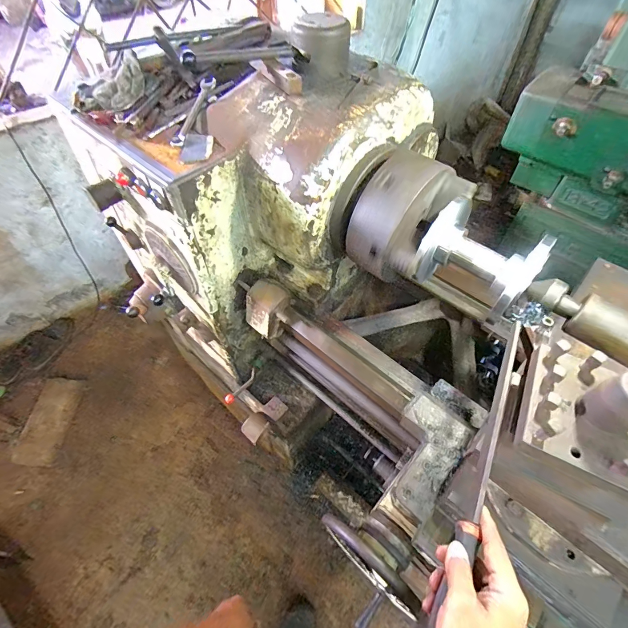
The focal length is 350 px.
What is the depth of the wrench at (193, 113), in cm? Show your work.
Edge pixels: (212, 76), (176, 146)
Real size parallel to the image plane ≈ 14.7 cm
Apparent size = √((212 - 176)² + (146 - 76)²) = 79 px
Distance from the camera = focal length × real size / apparent size = 350 × 14.7 / 79 = 65.1 cm
